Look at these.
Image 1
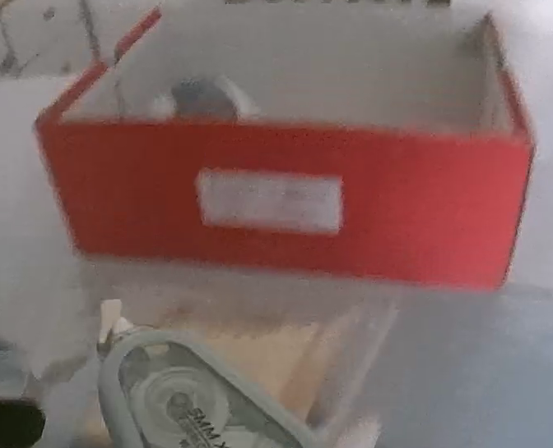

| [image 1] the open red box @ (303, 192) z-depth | 0.332 m |
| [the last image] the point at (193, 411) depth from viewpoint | 0.146 m |
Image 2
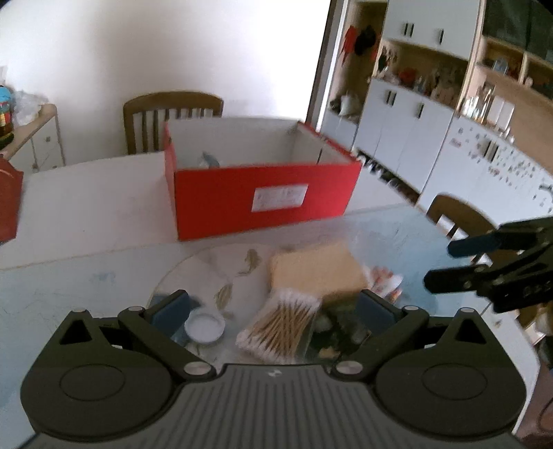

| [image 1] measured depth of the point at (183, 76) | 0.530 m |
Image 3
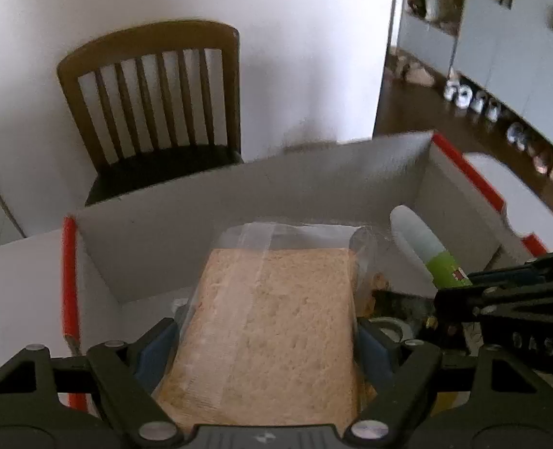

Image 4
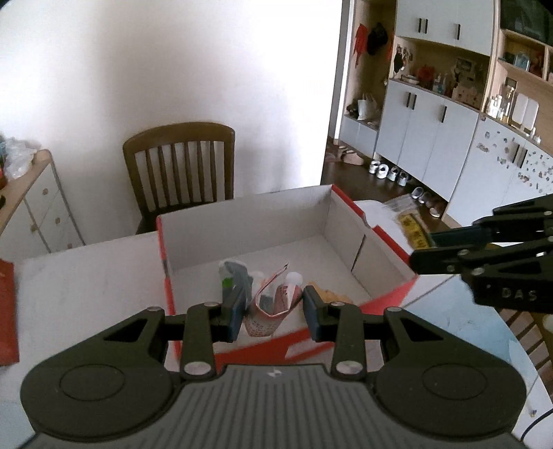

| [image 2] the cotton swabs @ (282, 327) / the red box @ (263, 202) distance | 0.175 m |
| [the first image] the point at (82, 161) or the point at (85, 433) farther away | The point at (82, 161) |
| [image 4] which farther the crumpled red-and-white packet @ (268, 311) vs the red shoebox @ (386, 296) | The red shoebox |
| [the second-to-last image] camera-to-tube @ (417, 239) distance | 0.204 m |
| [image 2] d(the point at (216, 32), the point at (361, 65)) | 2.324 m |
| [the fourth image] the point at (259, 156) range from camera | 1.162 m |
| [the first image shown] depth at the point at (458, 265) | 0.343 m |
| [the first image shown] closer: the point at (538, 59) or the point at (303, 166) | The point at (303, 166) |
